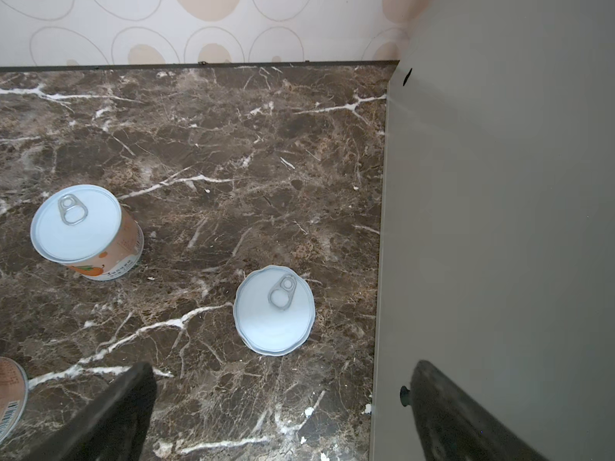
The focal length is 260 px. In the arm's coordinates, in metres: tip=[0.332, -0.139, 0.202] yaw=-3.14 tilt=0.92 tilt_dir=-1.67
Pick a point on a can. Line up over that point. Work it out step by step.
Can: pixel (273, 311)
Spot straight below the gripper: (254, 369)
Offset right in the picture ≈ 0.013 m
Offset up in the picture ≈ 0.044 m
Picture right, in the arm's axes = (cos(yaw), sin(yaw)) = (cos(-3.14), sin(-3.14)) = (-1.000, -0.002)
Picture up, in the arm's axes = (-sin(yaw), cos(yaw)) = (0.002, -1.000)
Move = offset right × picture right + offset up × picture up = 0.013 × (-1.000, -0.002) + 0.044 × (0.002, -1.000) = (-0.013, -0.044) m
Target = tip + move = (0.332, -0.139) + (-0.013, -0.044) = (0.319, -0.183) m
Length of the move = √((-0.013)² + (-0.044)²) = 0.046 m
Lined up to begin with (within 0.02 m)? 0.046 ≥ 0.02, so no
